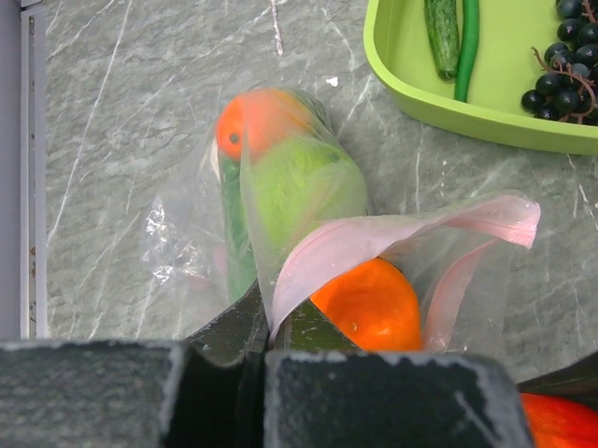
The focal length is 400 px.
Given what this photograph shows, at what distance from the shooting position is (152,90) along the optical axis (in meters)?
0.439

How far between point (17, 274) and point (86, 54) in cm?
26.3

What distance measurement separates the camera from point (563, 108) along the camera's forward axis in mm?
323

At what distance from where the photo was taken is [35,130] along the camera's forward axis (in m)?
0.464

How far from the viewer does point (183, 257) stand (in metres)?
0.378

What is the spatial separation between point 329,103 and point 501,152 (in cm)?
16.4

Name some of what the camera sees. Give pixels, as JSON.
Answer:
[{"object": "orange", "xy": [260, 121]}, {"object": "pink zipper strip", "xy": [391, 233]}, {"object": "green apple", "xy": [306, 187]}, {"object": "clear zip-top bag", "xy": [186, 218]}]

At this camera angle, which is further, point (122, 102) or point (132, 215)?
point (122, 102)

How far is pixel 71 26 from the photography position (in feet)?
1.590

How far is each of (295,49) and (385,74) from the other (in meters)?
0.149

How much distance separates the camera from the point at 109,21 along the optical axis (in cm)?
47.6

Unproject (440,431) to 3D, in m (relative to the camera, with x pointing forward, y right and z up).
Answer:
(0.030, 0.011, -0.016)

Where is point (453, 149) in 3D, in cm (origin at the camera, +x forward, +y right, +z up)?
(36.3, 13.9, 6.7)

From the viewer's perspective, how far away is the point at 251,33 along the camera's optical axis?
1.423ft

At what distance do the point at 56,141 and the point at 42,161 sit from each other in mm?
27

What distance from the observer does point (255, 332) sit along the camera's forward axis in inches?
3.32

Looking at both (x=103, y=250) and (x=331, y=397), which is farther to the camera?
(x=103, y=250)
